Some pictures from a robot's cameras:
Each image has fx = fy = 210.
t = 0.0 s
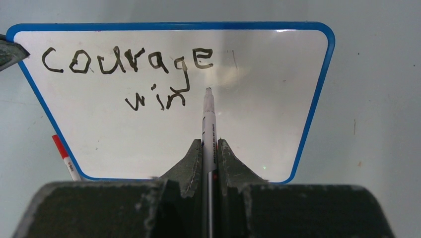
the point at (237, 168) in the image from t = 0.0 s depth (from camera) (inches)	3.6
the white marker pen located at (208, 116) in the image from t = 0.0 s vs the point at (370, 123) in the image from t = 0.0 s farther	point at (370, 123) in the image from t = 0.0 s
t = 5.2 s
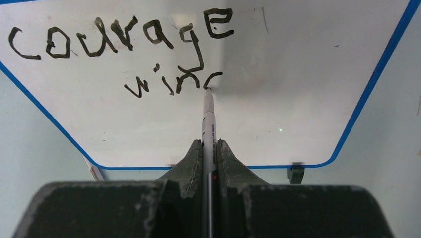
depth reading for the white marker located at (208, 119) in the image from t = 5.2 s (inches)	6.0
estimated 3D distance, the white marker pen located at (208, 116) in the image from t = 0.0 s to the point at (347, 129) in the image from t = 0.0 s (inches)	11.3
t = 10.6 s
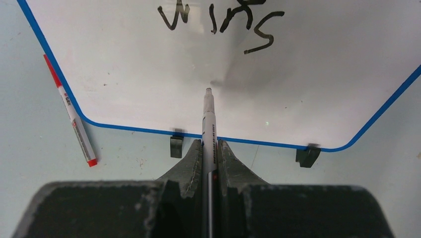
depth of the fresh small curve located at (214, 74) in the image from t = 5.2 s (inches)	6.4
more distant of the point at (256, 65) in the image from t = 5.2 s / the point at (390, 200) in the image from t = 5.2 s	point at (390, 200) in the image from t = 5.2 s
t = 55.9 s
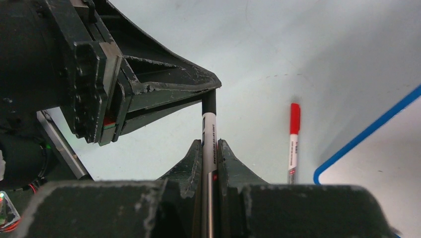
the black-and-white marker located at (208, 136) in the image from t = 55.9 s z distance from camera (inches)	5.4
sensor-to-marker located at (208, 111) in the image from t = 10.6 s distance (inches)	6.2
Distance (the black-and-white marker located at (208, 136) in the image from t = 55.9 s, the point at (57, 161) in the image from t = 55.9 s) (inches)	9.4
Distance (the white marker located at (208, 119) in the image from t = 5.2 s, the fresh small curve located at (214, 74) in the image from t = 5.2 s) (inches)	1.4
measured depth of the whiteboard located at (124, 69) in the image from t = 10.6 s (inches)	7.2
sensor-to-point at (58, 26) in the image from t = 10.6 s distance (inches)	6.2
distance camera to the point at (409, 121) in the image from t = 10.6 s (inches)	10.6
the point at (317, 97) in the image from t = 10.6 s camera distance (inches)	7.4
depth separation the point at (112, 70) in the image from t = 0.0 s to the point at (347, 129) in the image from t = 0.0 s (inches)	5.2
